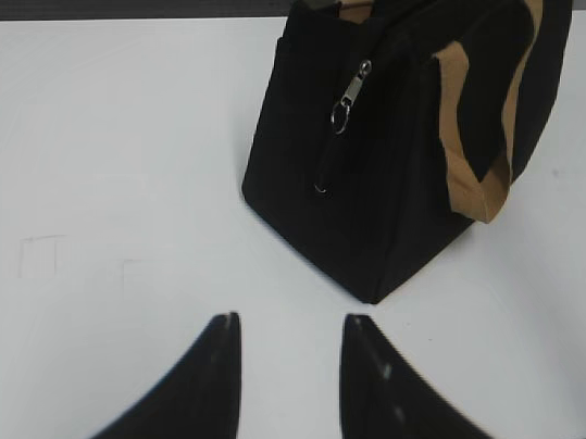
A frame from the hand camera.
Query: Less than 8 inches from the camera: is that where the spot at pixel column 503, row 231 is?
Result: no
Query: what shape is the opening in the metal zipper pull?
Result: oval loop
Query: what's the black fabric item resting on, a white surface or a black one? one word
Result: white
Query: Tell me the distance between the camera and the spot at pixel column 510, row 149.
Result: around 14.8 inches
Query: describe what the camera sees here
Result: A black fabric bag or pouch with tan trim and a silver zipper pull lies on a white surface, with two dark gripper fingers at the bottom edge.
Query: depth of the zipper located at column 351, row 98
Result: around 12.3 inches
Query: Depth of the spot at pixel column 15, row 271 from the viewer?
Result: around 16.3 inches
